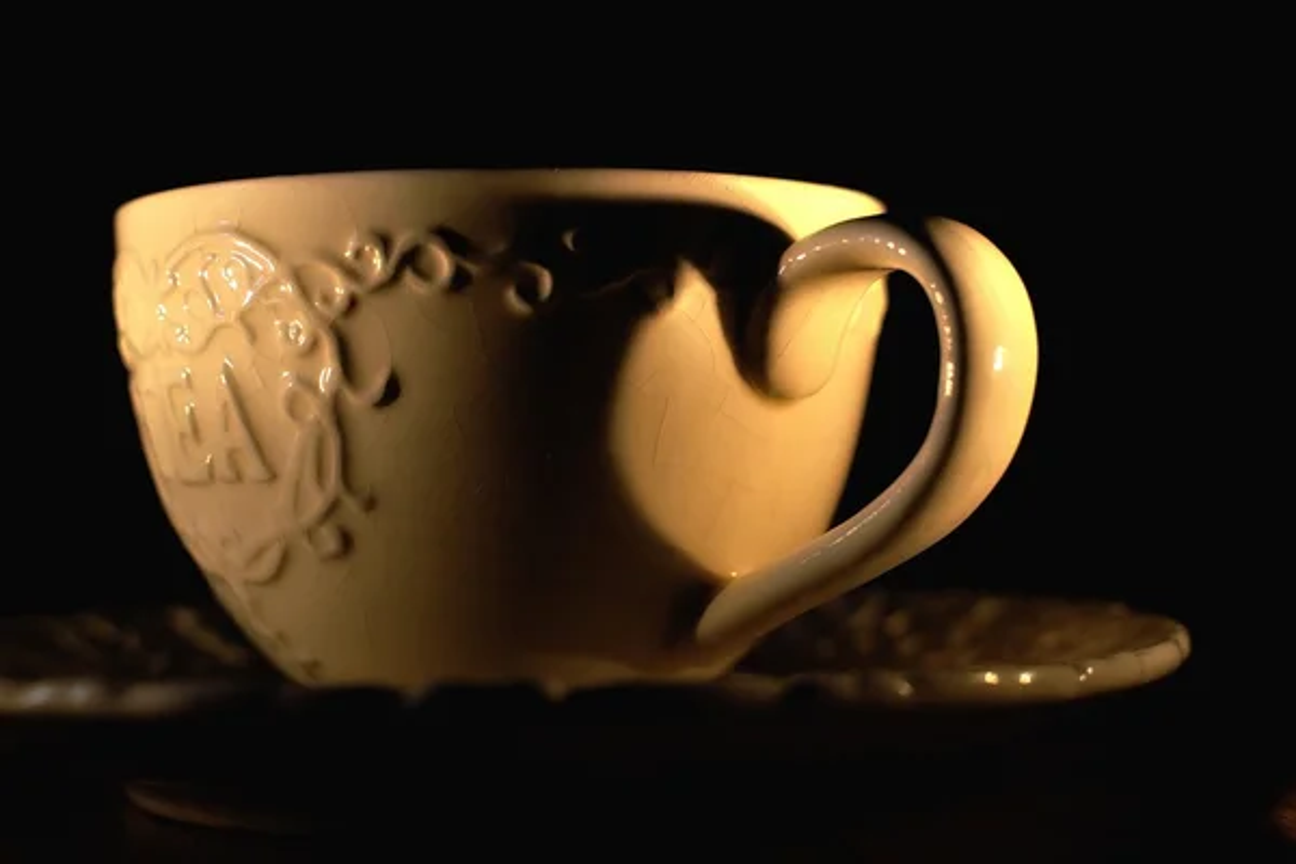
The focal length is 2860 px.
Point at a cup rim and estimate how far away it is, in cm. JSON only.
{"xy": [471, 173], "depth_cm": 37.2}
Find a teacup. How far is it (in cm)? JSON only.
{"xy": [543, 411], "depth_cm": 37.4}
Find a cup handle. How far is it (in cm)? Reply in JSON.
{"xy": [949, 441], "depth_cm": 36.0}
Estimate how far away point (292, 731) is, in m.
0.330
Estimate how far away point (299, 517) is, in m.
0.384
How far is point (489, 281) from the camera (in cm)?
37.2
